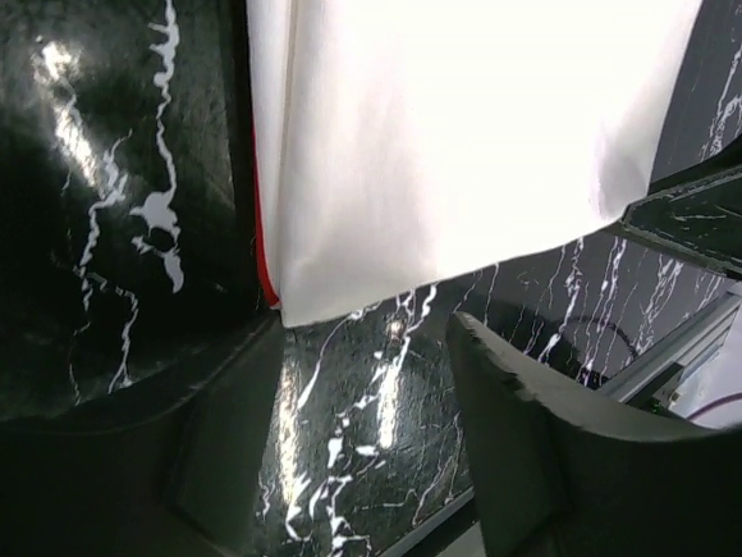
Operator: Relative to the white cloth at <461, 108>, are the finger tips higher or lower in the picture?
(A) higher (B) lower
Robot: B
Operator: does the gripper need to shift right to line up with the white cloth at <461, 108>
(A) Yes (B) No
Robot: A
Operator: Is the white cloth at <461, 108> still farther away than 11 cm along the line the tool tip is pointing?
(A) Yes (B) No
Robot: B
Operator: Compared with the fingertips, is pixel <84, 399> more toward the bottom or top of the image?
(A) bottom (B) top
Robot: A
